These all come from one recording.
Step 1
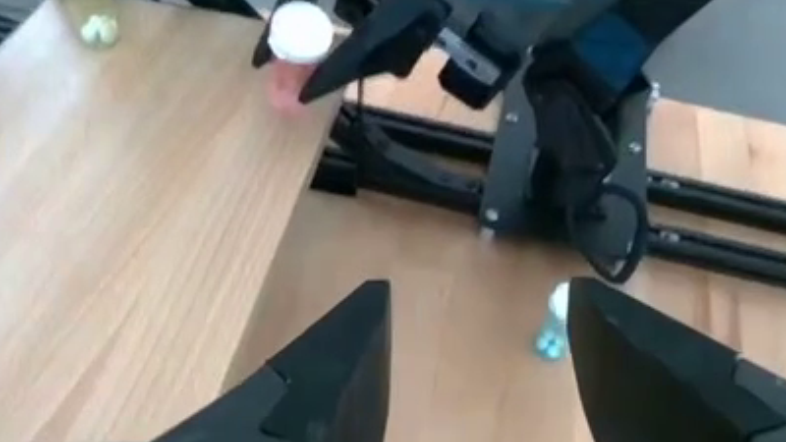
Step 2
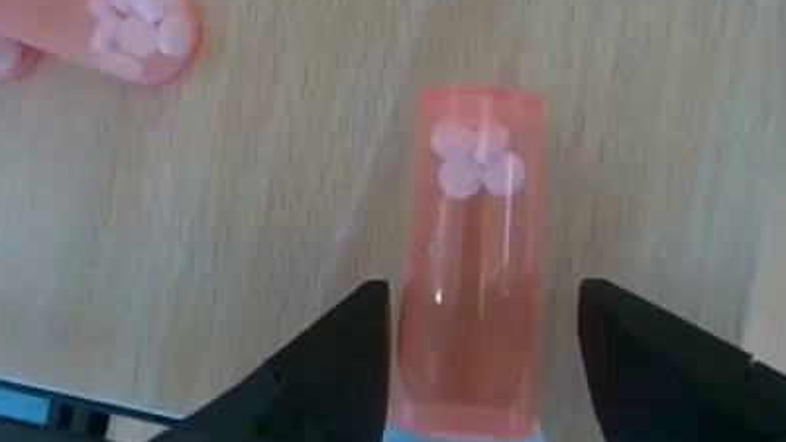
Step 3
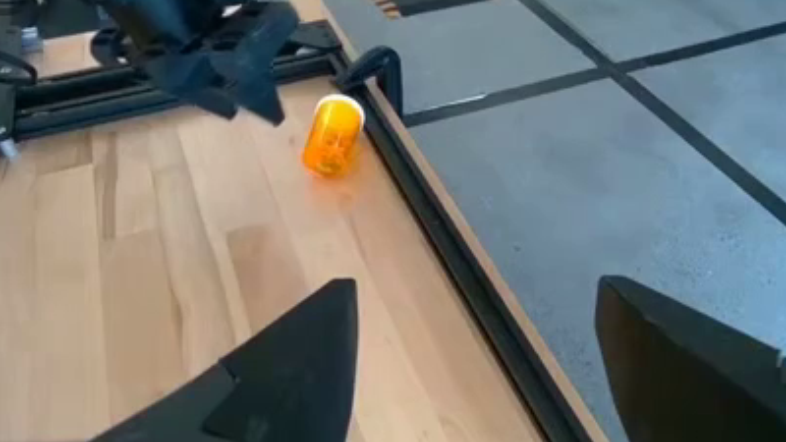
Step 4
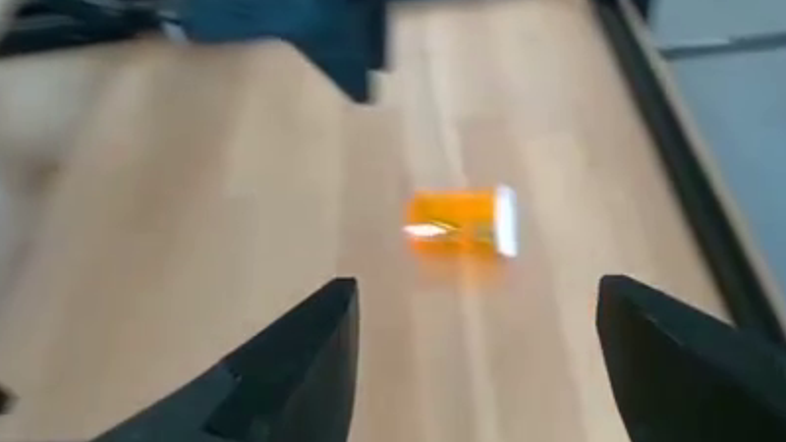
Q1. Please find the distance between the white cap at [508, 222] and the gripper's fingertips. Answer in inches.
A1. Approximately 13.1 inches

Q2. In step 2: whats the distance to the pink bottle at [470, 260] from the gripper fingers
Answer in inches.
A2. Approximately 0.4 inches

